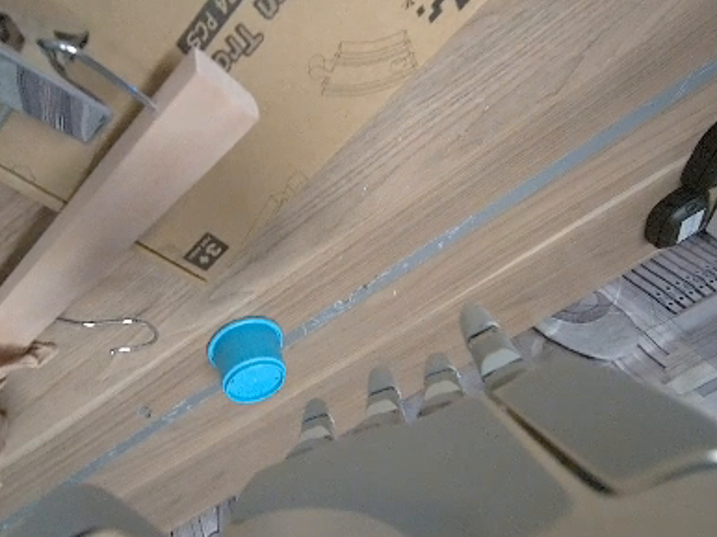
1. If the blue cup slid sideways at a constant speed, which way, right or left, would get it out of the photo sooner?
Left.
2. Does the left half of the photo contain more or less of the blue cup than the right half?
More.
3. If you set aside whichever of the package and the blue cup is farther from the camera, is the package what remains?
Yes.
